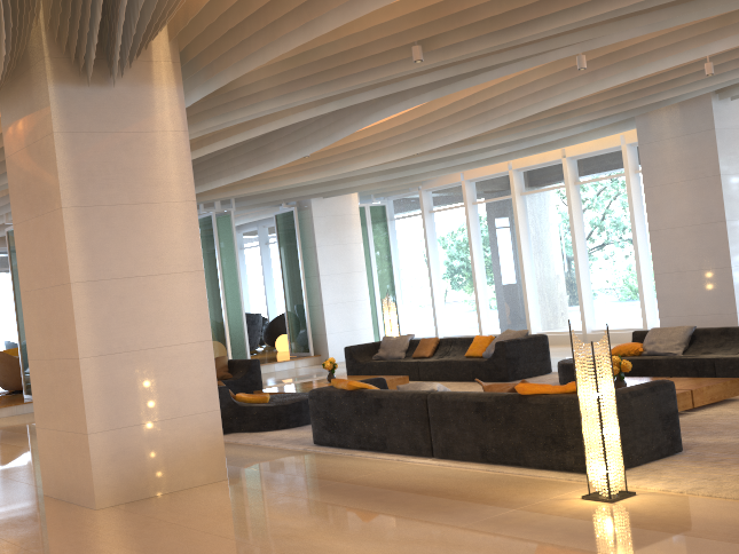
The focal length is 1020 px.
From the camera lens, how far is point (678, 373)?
39.1 ft

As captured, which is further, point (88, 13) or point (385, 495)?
point (385, 495)

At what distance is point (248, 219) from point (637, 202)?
11013 mm

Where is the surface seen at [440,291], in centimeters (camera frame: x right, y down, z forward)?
(156, 32, 2247)

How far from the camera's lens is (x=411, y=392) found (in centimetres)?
905

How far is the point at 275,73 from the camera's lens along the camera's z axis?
10000mm

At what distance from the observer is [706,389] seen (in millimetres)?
9953

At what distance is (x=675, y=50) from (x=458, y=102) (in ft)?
11.8

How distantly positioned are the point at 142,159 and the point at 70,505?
3.03 metres

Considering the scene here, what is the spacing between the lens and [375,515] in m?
6.98

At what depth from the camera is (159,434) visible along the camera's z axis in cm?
862

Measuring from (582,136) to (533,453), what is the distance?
9836 millimetres

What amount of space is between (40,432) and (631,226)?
39.3 feet

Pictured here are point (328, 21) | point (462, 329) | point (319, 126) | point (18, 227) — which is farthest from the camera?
point (462, 329)

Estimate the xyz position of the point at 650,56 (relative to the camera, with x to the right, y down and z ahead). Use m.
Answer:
(2.98, -2.35, 10.97)

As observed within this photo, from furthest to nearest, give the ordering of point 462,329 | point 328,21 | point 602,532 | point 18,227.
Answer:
1. point 462,329
2. point 18,227
3. point 328,21
4. point 602,532

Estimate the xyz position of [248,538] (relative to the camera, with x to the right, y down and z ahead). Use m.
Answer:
(-0.81, 1.74, 6.70)

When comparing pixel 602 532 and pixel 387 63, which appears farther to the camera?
pixel 387 63

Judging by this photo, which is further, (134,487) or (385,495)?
(134,487)

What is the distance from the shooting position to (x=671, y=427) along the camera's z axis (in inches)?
308

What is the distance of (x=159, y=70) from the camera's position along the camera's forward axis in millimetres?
8879

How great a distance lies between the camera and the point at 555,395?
7.74 meters

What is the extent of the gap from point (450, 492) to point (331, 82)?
14.4 ft
